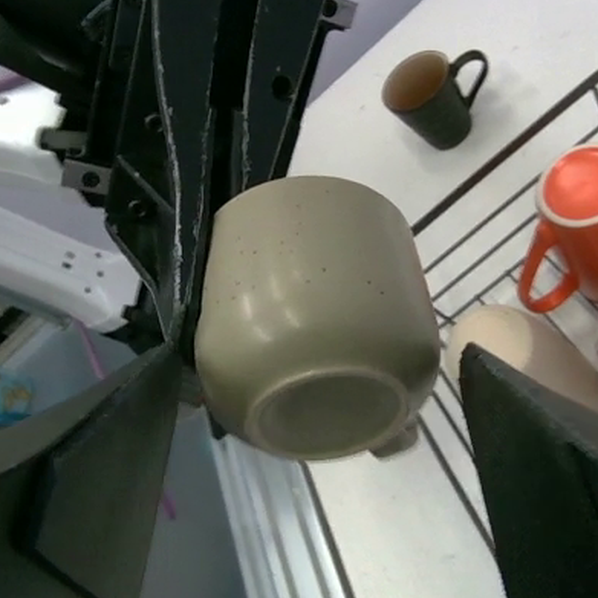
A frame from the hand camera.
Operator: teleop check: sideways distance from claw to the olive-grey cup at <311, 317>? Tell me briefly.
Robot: Close to 0.1 cm left.
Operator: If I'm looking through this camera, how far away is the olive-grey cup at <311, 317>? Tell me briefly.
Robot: It's roughly 12.6 cm from the lens.
